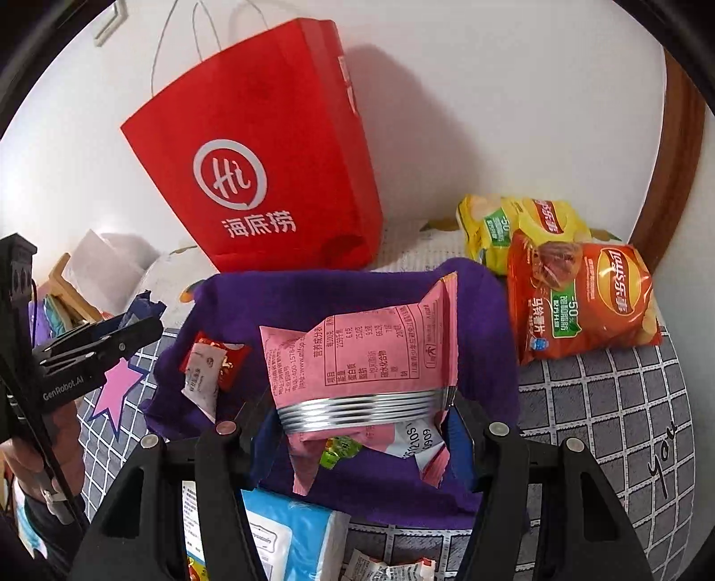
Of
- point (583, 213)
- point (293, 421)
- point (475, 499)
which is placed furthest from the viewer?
point (583, 213)

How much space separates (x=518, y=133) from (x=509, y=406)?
0.310 m

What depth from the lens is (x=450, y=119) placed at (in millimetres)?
259

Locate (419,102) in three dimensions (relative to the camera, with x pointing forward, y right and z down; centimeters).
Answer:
(24.8, 6.4, -23.2)

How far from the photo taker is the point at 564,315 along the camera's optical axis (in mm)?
190

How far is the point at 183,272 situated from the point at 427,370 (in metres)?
0.485

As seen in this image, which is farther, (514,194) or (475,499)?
(514,194)

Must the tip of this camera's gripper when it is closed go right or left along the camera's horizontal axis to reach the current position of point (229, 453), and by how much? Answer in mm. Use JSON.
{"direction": "left", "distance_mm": 40}

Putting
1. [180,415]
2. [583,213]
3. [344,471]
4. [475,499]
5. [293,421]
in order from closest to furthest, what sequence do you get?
1. [293,421]
2. [475,499]
3. [344,471]
4. [180,415]
5. [583,213]

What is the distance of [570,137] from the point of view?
0.756 ft

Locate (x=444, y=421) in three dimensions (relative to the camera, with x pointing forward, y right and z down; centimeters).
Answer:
(9.2, 3.0, 4.3)

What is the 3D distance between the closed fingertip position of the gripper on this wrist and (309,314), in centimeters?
17.1

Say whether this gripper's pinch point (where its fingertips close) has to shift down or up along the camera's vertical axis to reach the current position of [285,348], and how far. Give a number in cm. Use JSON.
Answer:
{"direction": "up", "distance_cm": 2.1}

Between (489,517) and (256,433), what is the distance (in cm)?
6.9

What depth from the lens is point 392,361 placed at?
8.4 cm

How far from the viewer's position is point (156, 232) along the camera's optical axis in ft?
1.457

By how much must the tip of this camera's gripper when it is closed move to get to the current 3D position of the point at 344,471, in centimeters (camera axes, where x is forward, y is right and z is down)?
(6.1, -1.6, 9.7)

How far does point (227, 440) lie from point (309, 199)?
219 millimetres

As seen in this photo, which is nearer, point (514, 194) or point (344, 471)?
point (344, 471)

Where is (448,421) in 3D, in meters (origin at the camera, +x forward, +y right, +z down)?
(0.090, 0.031, 0.043)

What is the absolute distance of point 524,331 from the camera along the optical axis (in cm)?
19.9

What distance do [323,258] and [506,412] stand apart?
236 mm

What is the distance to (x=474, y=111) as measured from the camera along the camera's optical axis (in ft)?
0.798

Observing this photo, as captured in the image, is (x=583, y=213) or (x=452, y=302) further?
(x=583, y=213)

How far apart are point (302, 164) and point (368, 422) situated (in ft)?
0.684

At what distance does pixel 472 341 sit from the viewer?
8.61 inches

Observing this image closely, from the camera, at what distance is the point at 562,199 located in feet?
1.001
